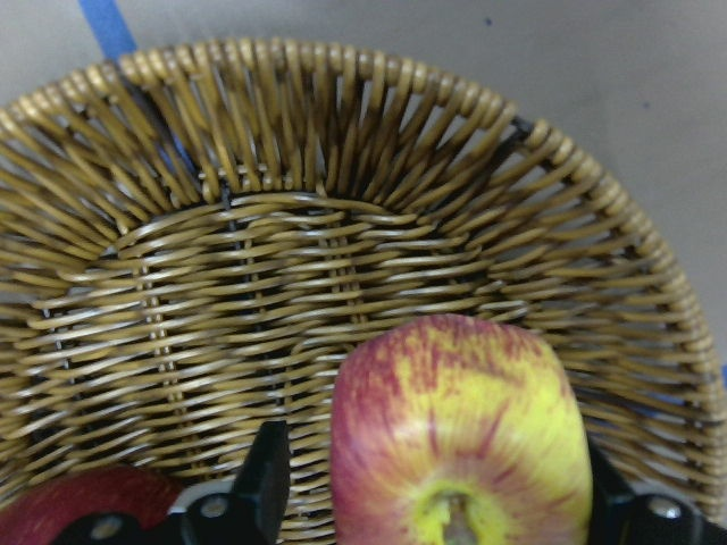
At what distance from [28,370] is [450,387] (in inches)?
5.19

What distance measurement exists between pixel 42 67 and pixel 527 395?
0.510 feet

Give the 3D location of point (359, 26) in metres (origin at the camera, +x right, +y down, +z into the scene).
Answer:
(-0.003, -0.070, 0.149)

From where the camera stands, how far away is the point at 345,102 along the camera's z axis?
125 mm

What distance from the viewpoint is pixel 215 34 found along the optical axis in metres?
0.148

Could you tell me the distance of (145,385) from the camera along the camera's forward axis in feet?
0.551

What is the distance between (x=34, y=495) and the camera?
141 mm

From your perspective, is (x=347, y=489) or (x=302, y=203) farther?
(x=302, y=203)

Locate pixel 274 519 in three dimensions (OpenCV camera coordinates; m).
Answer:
(-0.024, 0.063, 0.133)

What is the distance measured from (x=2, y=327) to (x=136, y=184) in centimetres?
6.1

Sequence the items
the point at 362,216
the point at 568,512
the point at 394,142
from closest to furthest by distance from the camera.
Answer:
the point at 568,512 < the point at 394,142 < the point at 362,216

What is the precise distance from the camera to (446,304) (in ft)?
0.539

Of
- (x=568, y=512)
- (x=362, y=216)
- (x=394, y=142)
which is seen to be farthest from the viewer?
(x=362, y=216)

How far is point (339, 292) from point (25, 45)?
11.2cm

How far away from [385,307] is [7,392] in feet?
0.392

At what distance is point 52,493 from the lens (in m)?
0.140

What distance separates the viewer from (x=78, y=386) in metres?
0.164

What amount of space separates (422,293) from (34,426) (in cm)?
13.0

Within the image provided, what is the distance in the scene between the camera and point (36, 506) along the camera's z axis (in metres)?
0.136

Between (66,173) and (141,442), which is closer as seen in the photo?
(66,173)

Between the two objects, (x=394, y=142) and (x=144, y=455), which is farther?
(x=144, y=455)

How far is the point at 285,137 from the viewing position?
0.136 m

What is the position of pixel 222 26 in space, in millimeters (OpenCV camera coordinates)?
(-41, -69, 147)
